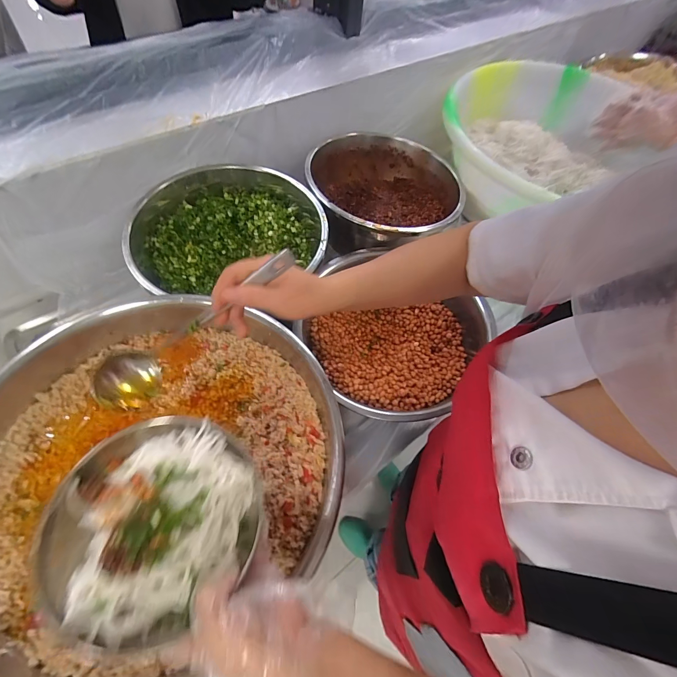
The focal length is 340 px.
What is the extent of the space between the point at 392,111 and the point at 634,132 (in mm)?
576

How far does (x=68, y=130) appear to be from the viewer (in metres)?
0.581

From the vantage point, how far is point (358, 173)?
89.3cm

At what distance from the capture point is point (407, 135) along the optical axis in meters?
1.018

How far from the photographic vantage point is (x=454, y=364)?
0.637 m

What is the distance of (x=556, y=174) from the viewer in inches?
36.77

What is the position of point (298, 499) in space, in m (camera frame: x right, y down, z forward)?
(-0.048, 0.194, 0.414)

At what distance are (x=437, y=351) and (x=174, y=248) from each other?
559mm

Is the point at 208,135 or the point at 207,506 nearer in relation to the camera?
the point at 207,506

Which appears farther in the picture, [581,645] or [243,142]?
[243,142]

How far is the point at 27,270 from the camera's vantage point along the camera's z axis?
1.989ft

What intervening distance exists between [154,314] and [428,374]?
0.473 metres

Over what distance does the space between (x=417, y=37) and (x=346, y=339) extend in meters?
0.889

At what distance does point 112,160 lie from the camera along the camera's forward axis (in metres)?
0.580

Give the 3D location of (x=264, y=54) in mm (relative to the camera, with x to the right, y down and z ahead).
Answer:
(-160, -617, 730)

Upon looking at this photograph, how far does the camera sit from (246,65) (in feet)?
2.339

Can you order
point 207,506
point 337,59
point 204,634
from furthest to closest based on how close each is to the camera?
1. point 337,59
2. point 207,506
3. point 204,634

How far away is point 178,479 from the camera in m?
0.284

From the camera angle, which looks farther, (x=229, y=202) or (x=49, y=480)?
(x=229, y=202)

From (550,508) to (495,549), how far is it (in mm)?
42

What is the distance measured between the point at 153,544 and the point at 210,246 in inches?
22.26

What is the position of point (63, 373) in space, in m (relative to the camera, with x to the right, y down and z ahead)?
(-0.410, 0.053, 0.506)

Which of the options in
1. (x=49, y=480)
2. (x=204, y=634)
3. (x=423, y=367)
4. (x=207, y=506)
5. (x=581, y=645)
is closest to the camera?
(x=581, y=645)
